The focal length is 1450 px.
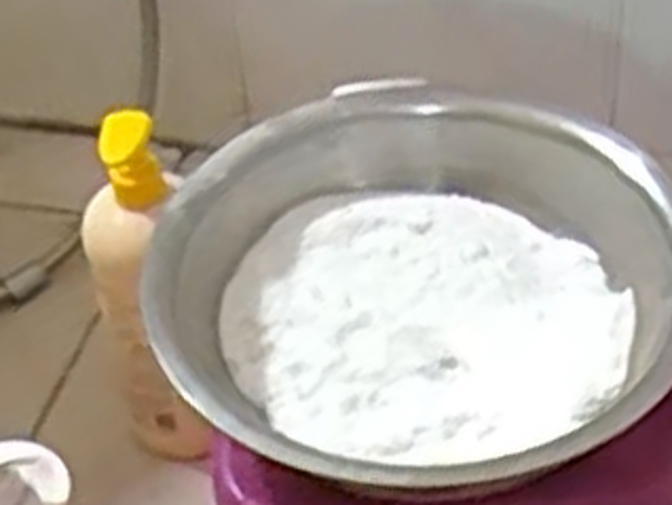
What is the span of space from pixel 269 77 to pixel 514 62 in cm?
18.7

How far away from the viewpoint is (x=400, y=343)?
28.35 inches

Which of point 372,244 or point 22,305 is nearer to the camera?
point 372,244

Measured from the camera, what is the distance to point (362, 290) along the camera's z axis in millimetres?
736

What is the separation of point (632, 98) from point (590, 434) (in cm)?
52.7

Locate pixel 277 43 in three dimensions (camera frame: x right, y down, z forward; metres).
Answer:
(-0.043, -0.158, 1.101)

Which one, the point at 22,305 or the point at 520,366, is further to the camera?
the point at 22,305

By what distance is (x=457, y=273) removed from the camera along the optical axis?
0.743m

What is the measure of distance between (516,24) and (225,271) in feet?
1.389

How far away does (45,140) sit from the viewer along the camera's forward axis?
4.081 ft

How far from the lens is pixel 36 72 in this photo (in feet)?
4.444

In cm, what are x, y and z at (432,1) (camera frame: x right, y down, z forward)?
(7.1, -18.5, 107.1)

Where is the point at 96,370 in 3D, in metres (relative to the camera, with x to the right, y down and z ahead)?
(-0.178, 0.088, 1.087)

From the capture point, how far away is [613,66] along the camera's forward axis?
1.065 meters

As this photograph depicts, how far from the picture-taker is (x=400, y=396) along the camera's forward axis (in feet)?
2.317

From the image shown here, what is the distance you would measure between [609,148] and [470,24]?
0.383 m

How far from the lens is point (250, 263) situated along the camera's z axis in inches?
29.15

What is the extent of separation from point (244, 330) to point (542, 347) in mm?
149

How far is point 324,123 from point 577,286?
155mm

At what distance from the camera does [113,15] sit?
1340 mm
